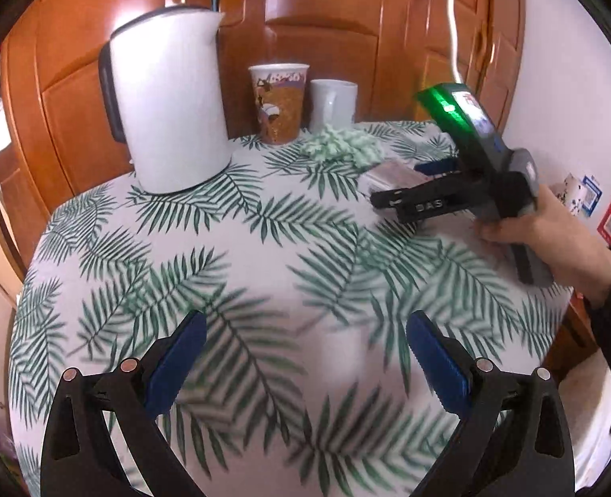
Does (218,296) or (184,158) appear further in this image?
(184,158)

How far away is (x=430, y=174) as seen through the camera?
0.27 meters

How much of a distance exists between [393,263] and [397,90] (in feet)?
1.53

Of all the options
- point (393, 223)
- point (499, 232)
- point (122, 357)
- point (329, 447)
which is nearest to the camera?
point (329, 447)

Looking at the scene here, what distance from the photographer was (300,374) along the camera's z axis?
0.14 metres

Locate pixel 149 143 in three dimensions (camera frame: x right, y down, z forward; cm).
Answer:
(-17.9, -12.0, 22.2)

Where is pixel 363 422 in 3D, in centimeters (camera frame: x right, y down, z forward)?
(3.5, 10.3, 11.7)

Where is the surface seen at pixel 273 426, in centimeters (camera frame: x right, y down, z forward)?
(-1.9, 10.3, 11.5)

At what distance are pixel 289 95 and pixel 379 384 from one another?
346mm

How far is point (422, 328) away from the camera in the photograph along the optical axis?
0.320 feet

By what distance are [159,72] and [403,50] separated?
487 millimetres

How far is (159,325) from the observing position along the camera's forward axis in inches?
6.11

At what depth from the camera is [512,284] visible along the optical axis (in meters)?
0.18

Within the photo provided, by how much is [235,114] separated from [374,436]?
0.44 meters

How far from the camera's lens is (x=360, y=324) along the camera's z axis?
16.4 centimetres

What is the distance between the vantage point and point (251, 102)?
0.35 metres

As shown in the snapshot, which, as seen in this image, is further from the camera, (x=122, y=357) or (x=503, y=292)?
(x=503, y=292)

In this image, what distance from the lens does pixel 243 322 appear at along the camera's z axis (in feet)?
0.53

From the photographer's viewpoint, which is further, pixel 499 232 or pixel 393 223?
pixel 393 223

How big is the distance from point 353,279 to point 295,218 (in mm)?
86

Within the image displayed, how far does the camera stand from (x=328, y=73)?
0.37m

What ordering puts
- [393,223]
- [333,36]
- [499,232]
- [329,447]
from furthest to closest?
1. [333,36]
2. [393,223]
3. [499,232]
4. [329,447]

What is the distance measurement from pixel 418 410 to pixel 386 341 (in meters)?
0.06
